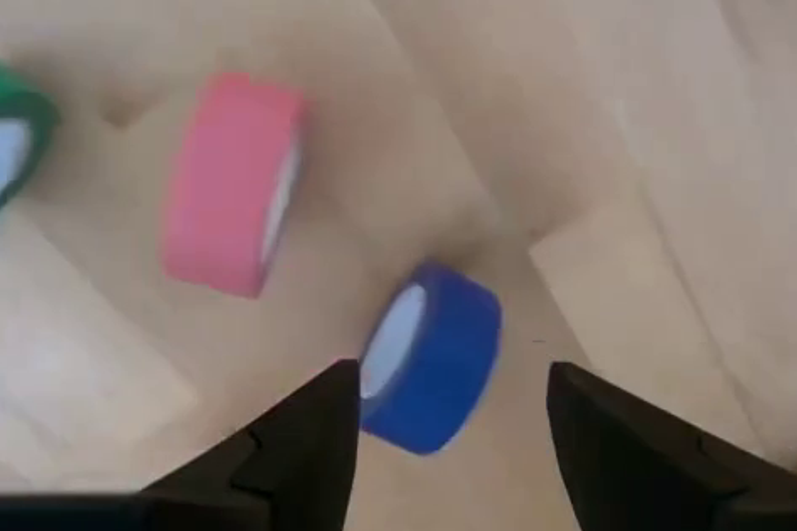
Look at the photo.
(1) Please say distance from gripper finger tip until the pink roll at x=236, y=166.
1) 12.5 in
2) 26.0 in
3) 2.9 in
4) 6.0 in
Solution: 3
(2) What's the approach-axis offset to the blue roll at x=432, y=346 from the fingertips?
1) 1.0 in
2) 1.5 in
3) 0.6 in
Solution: 2
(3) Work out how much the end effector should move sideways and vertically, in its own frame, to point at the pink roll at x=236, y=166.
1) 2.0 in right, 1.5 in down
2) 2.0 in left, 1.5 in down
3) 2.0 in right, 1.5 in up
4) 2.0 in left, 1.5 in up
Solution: 4
